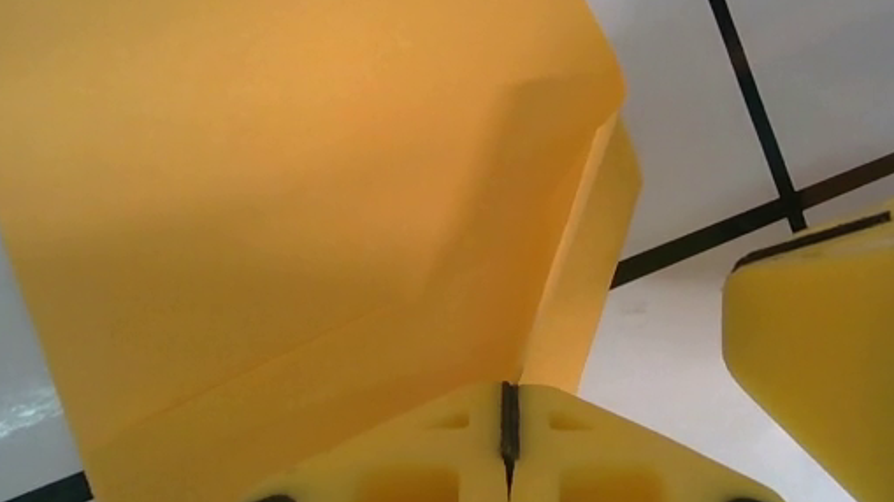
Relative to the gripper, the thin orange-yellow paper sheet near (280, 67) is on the left.
